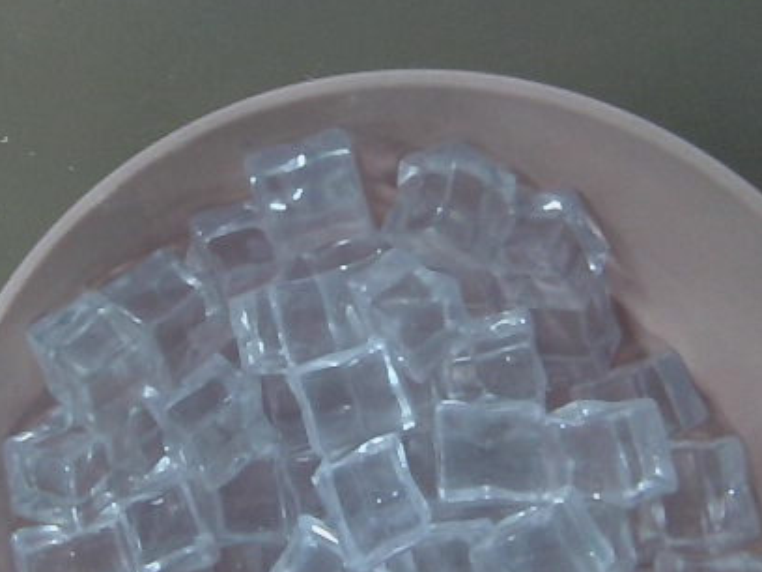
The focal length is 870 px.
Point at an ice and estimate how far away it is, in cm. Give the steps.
Pixel: (376, 505)
Endpoints: (352, 452), (395, 551)
Apparent size = √((395 − 352)² + (551 − 452)²) = 108 px
Real size ≈ 2.5 cm
Depth = focal length × real size ÷ apparent size = 870 × 2.5 ÷ 108 = 20.1 cm
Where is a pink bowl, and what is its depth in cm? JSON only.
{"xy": [721, 277], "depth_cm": 19.2}
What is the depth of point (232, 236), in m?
0.203
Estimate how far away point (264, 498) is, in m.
0.209
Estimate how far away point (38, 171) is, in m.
0.286
